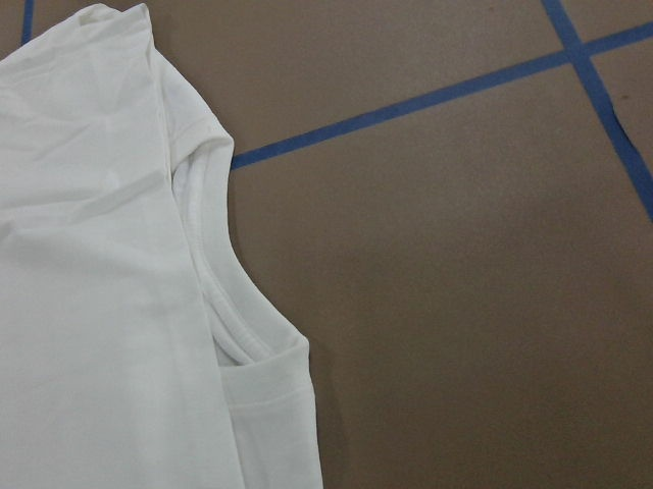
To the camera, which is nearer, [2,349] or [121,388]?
[121,388]

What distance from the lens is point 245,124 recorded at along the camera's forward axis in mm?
317

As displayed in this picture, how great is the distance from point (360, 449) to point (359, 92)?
0.21 metres

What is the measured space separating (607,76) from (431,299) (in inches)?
6.31

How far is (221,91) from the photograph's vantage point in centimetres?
33.3

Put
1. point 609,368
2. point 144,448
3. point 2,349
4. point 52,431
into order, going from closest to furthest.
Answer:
1. point 609,368
2. point 144,448
3. point 52,431
4. point 2,349

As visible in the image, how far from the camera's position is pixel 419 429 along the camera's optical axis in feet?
0.74

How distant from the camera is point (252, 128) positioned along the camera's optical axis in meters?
0.31

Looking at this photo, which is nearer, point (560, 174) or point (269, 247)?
point (560, 174)

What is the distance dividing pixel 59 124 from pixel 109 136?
54 mm

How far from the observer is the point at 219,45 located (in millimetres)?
349

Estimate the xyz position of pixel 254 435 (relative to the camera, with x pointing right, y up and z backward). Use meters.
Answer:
(-0.037, -0.098, -0.240)

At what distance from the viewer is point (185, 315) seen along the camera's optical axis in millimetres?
270

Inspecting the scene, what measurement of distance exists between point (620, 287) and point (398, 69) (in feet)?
0.59

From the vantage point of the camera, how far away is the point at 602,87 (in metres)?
0.26

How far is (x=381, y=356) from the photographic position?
24.2 cm

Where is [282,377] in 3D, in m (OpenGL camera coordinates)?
(-0.024, -0.069, -0.243)

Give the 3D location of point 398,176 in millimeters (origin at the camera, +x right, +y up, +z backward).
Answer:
(41, 39, -274)

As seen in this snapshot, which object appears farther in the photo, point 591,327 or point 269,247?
point 269,247

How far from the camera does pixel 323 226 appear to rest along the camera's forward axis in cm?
27.5

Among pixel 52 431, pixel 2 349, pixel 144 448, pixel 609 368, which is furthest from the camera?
pixel 2 349

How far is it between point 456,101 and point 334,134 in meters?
0.08

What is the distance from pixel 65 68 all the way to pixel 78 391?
0.26 metres
